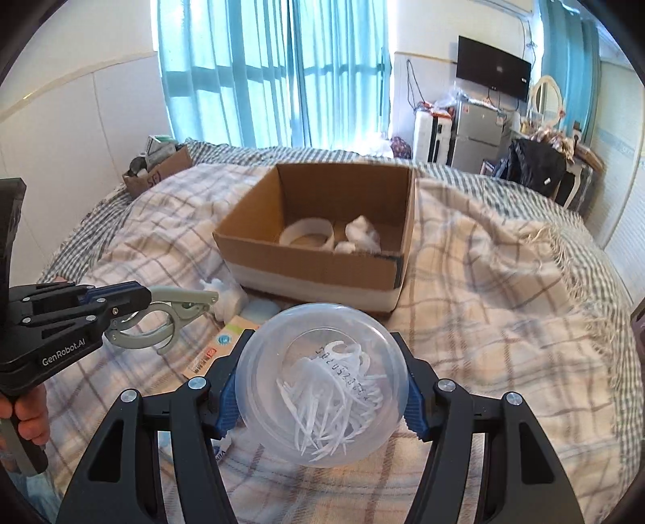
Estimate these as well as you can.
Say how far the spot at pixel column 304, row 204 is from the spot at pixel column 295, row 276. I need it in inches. Approximately 7.7 inches.
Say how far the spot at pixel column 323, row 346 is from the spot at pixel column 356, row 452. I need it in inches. Approximately 1.7 inches.
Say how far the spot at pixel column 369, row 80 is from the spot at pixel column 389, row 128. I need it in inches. Approximately 20.5 inches.
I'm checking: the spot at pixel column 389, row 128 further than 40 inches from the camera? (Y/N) Y.
